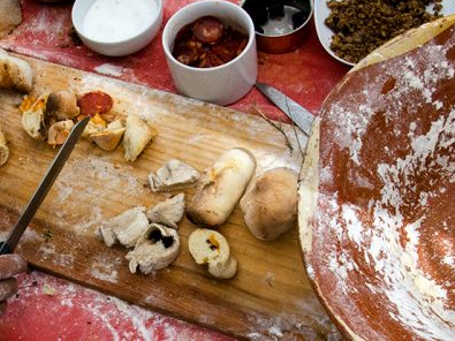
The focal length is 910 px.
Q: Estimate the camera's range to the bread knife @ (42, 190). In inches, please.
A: 36.3 inches
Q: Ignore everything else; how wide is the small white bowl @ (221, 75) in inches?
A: 4.0 inches
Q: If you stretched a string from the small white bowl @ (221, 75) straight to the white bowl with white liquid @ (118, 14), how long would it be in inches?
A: 7.4 inches
